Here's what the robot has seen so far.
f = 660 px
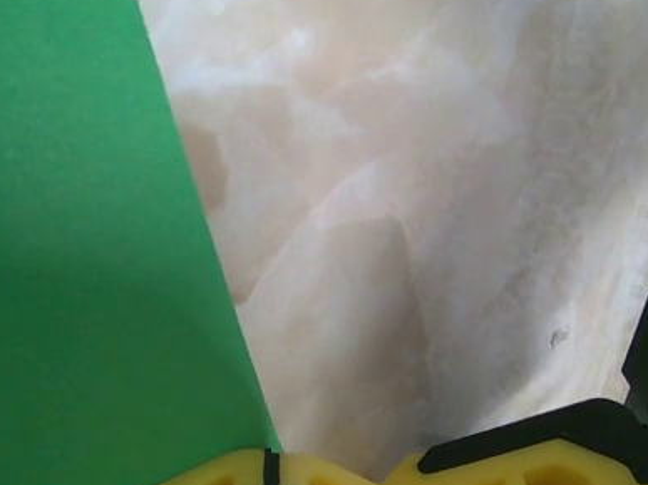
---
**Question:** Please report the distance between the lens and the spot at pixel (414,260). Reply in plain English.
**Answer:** Depth: 4.9 in.

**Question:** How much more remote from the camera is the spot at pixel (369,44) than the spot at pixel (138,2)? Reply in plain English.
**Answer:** Looks like 1.2 in.

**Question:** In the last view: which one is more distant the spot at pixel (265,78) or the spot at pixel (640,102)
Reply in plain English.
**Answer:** That would be the spot at pixel (640,102).

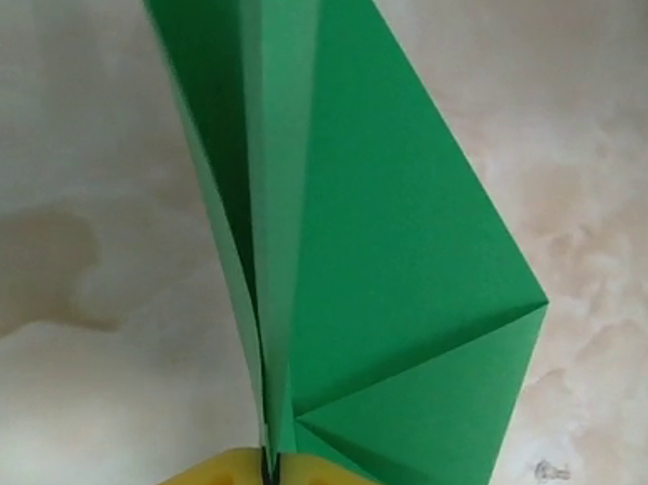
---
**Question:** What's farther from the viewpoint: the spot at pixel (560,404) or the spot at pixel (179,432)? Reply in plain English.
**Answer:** Probably the spot at pixel (560,404).

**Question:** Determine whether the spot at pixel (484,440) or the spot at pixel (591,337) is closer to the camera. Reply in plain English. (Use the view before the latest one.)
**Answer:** the spot at pixel (484,440)

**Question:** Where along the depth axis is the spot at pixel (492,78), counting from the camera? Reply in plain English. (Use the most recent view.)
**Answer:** Roughly 7.5 in from the viewpoint.

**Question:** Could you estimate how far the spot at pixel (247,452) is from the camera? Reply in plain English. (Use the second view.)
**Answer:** That's 3.5 in.

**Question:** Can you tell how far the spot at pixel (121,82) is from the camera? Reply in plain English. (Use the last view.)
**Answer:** About 5.5 in from the camera.

